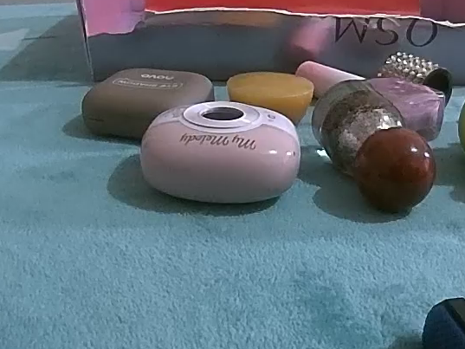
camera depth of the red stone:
15.3 centimetres
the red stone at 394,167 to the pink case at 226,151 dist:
5.1 centimetres
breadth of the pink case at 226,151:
4.9 centimetres
